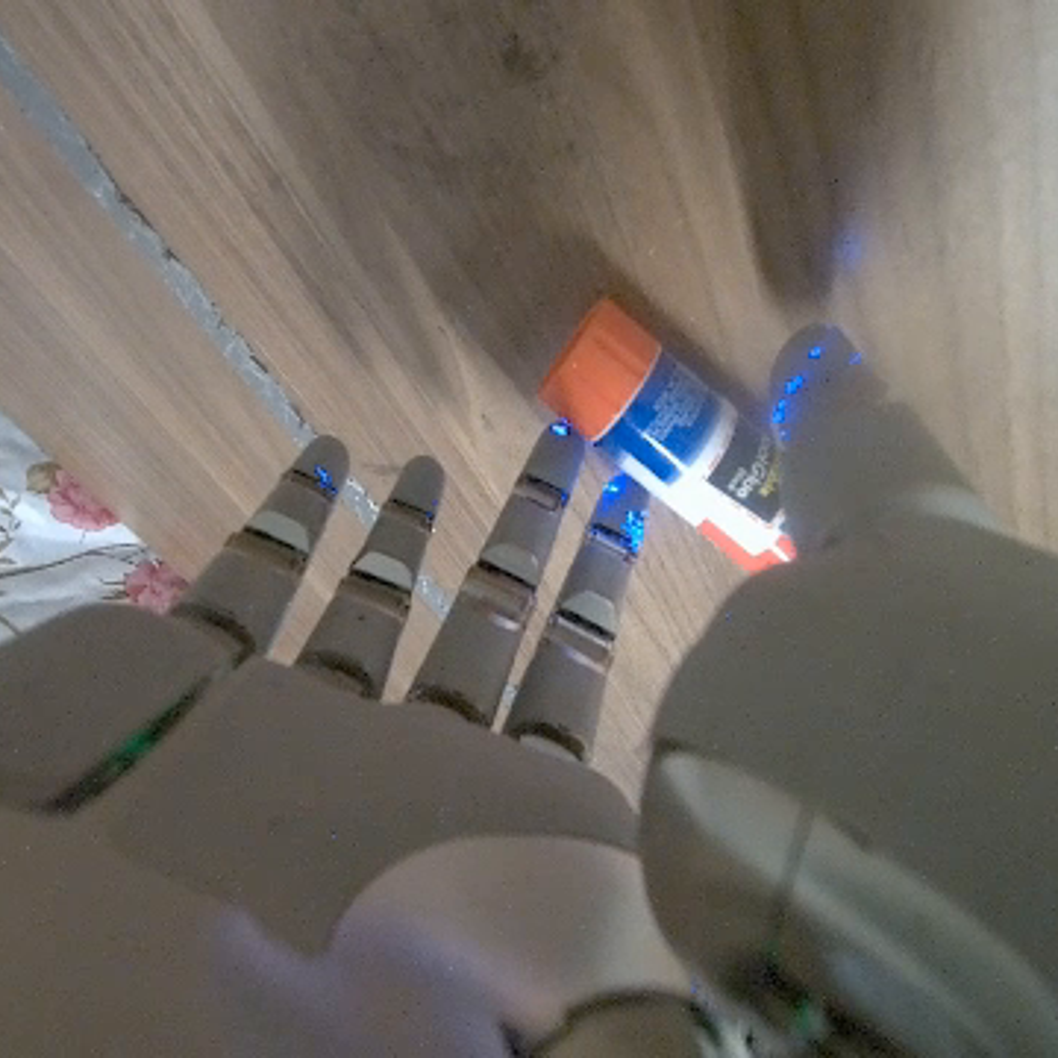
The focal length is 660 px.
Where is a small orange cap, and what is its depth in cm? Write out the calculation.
Pixel: (612, 351)
Edge pixels: (567, 343), (634, 396)
Apparent size = √((634 - 567)² + (396 - 343)²) = 85 px
True size ≈ 1.8 cm
Depth = focal length · true size / apparent size = 660 · 1.8 / 85 = 14.0 cm
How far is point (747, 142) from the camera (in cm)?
12.0
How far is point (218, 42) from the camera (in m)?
0.152
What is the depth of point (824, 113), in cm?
11.2
